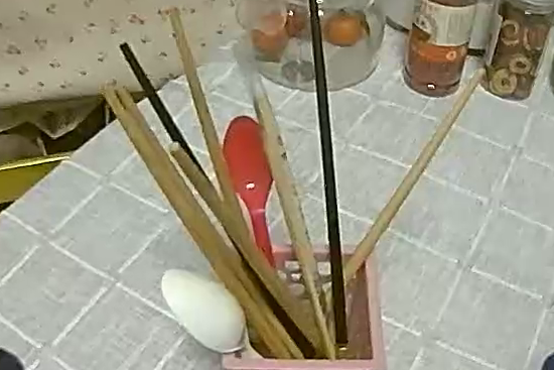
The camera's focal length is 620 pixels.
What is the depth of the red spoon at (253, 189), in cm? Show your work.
True size ≈ 7.6 cm
Endpoints: (235, 118), (271, 257)
Apparent size = √((271 - 235)² + (257 - 118)²) = 144 px
Depth = focal length × true size / apparent size = 620 × 7.6 / 144 = 32.7 cm
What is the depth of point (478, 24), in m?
0.583
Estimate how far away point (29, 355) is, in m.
0.379
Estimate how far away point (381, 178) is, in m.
0.502
